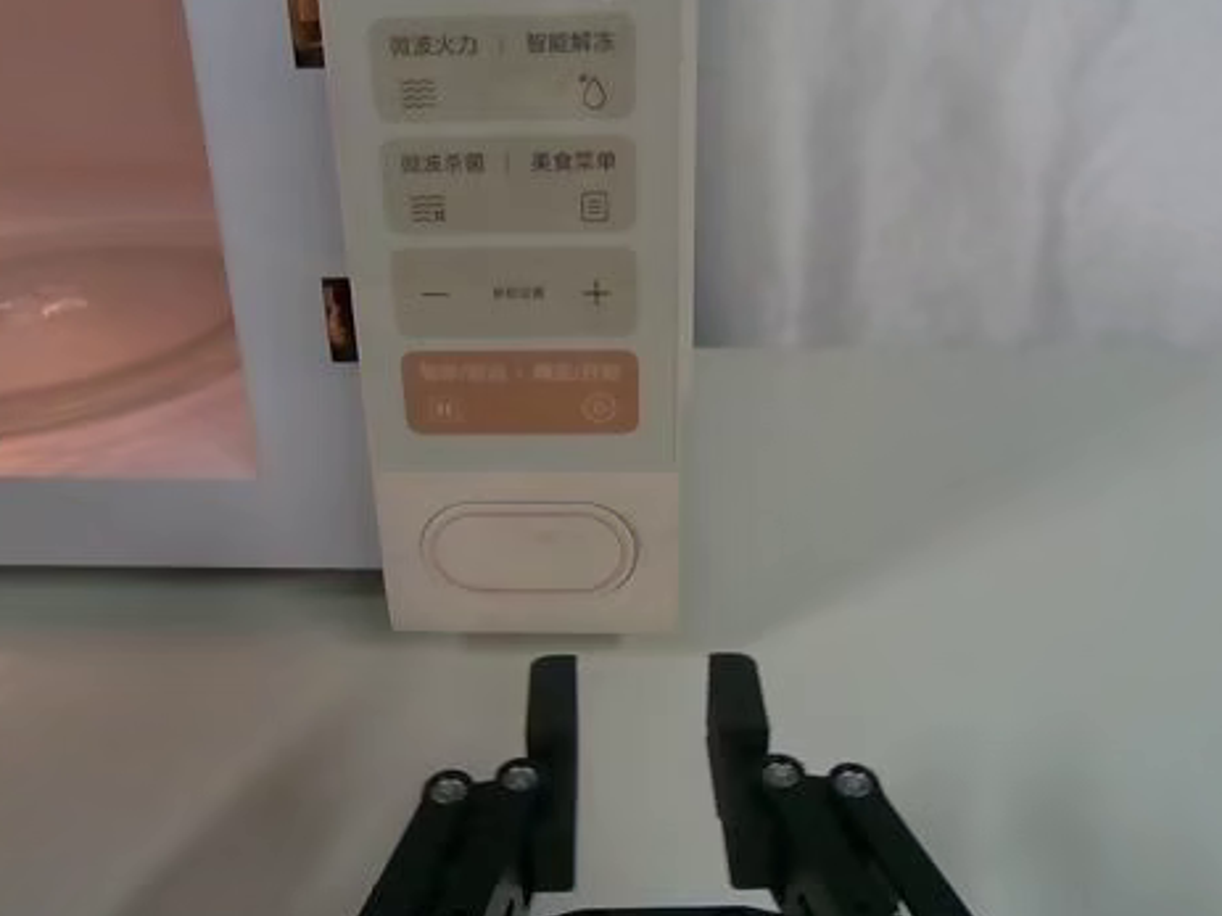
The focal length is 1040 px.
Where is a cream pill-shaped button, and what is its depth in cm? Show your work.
Position in the image: (537, 547)
Endpoints: (423, 547), (634, 547)
Apparent span = 634 - 423 = 211 px
Real span ≈ 5.6 cm
Distance from the camera = focal length * real span / apparent span = 1040 * 5.6 / 211 = 27.6 cm
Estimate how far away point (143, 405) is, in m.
0.349
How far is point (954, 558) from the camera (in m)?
0.342
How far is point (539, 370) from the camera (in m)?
0.256
